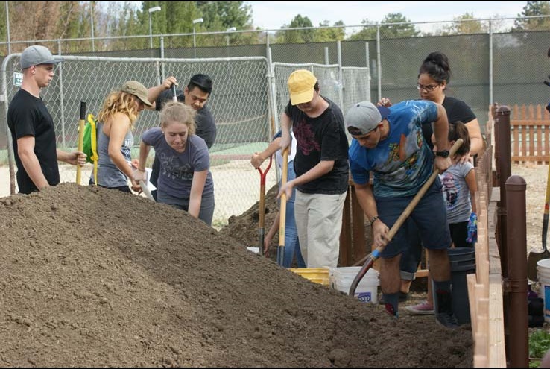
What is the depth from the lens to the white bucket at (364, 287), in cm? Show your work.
Opposite edges: (330, 282), (379, 282)
True span across the line of sight ≈ 32.1 cm
Apparent span = 379 − 330 = 49 px
Focal length ≈ 750 px
Distance = focal length × true span / apparent span = 750 × 32.1 / 49 = 491.3 cm
